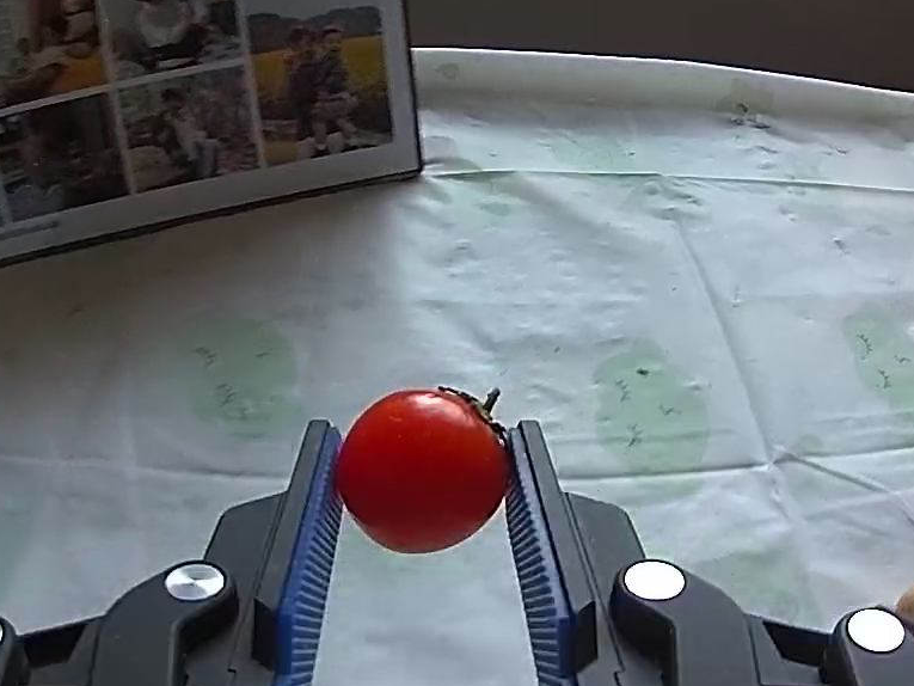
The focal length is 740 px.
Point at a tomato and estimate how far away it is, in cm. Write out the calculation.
Location: (422, 461)
Endpoints: (336, 470), (507, 470)
Size in pixels = 507 − 336 = 171 px
Actual size ≈ 2.6 cm
Depth = focal length × actual size ÷ size in pixels = 740 × 2.6 ÷ 171 = 11.3 cm
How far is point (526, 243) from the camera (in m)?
0.34
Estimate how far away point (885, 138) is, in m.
0.44
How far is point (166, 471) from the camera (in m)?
0.23
